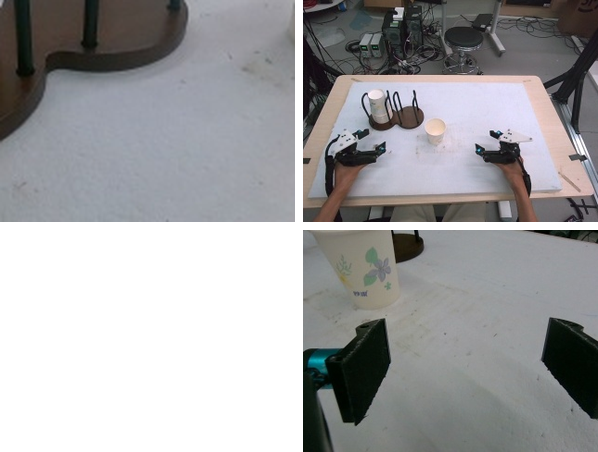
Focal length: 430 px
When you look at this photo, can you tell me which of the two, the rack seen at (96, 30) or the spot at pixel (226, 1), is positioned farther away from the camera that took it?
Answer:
The spot at pixel (226, 1).
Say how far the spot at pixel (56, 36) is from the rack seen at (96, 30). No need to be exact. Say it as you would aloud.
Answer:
Twenty-three millimetres.
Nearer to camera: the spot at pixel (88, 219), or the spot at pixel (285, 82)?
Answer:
The spot at pixel (88, 219).
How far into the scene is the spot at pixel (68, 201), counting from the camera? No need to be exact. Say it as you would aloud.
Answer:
One hundred fifty-three millimetres.
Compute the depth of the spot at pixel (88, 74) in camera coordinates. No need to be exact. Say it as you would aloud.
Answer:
Two hundred eleven millimetres.
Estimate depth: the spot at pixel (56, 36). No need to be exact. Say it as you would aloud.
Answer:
Two hundred thirteen millimetres.
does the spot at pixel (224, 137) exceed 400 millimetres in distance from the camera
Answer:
No.
